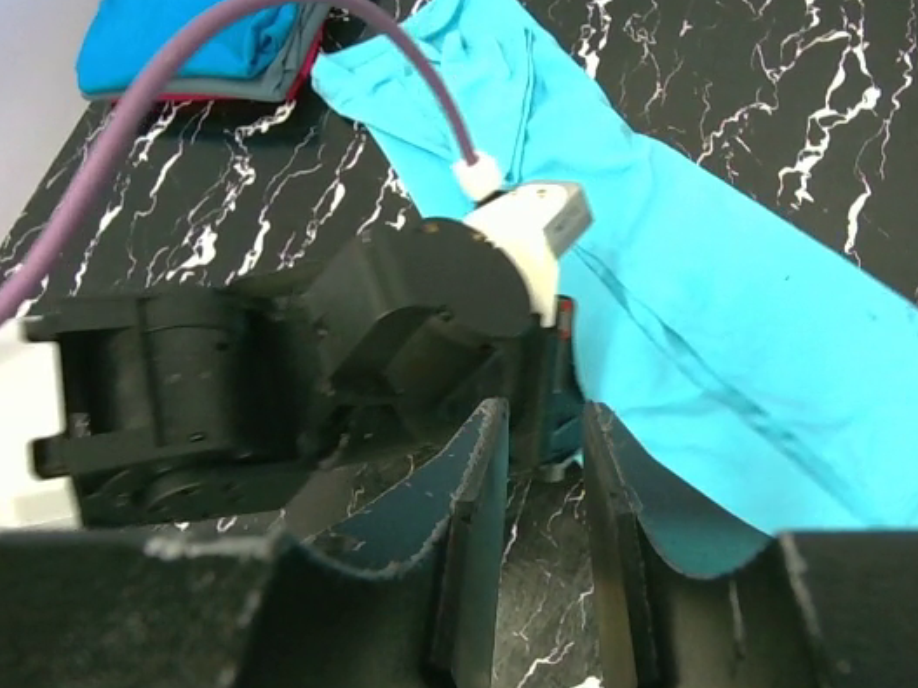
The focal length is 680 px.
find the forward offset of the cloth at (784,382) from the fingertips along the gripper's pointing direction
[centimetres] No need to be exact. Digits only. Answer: 17
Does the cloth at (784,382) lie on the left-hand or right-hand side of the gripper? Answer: right
